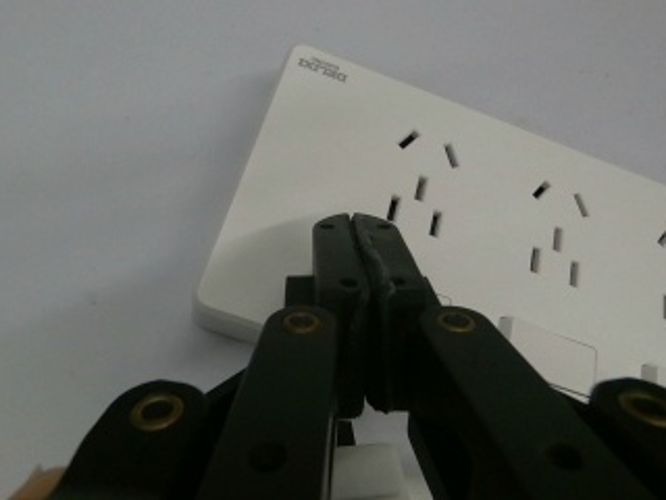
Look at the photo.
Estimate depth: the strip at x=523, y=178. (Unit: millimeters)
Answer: About 138 millimeters.
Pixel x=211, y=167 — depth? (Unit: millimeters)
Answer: 144 millimeters from the camera.
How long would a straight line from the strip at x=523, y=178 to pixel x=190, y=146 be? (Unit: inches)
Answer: Straight line: 4.1 inches.
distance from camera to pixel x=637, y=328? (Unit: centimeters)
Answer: About 13.0 centimeters from the camera.
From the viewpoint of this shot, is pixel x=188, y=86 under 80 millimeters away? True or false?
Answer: False.
